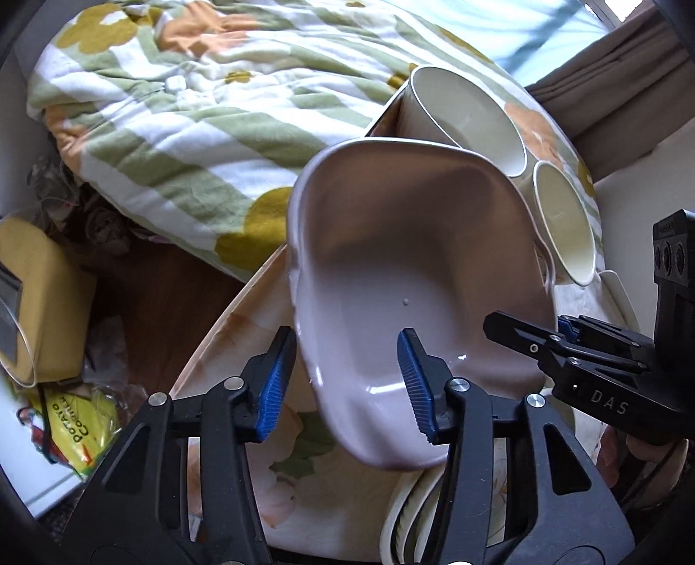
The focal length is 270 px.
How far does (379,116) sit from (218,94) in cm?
40.1

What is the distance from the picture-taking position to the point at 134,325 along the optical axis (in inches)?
25.29

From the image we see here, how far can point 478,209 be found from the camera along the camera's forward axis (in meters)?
0.152

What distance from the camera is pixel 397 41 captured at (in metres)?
0.530

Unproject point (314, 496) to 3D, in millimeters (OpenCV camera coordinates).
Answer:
(-19, 133, 112)

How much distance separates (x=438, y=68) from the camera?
161 millimetres

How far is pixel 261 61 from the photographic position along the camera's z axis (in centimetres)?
39.7

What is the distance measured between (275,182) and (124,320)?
2.441 ft

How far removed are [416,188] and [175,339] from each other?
0.829 m

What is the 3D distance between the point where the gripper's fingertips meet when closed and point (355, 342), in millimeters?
16

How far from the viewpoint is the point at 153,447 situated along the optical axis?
0.044 metres

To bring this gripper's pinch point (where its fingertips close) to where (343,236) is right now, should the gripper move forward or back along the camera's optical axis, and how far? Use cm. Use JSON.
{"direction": "forward", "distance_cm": 2.1}

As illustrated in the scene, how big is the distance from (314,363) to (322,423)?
7.2 cm

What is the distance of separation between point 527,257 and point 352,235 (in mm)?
110

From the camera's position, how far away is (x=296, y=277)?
8.7 cm

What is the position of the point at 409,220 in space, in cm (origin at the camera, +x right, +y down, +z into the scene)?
(3.9, -2.9, 16.3)

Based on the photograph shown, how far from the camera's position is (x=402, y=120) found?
0.515 feet

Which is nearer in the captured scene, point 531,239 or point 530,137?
point 531,239

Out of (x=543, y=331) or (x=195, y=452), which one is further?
(x=543, y=331)

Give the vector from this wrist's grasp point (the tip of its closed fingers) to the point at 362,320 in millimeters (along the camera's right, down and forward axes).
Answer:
(8, -5, 18)

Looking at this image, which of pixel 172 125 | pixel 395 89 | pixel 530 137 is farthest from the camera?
pixel 530 137

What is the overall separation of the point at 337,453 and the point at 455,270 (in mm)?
138

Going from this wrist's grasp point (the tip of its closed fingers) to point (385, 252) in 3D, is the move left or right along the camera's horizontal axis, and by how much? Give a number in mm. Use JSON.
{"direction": "right", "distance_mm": 24}

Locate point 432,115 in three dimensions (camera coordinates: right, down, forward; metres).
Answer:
(0.076, -0.135, 0.204)

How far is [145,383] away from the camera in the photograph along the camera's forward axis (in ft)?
2.000

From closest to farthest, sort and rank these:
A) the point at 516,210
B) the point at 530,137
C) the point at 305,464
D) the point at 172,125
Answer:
1. the point at 305,464
2. the point at 516,210
3. the point at 172,125
4. the point at 530,137

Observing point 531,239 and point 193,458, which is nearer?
point 193,458
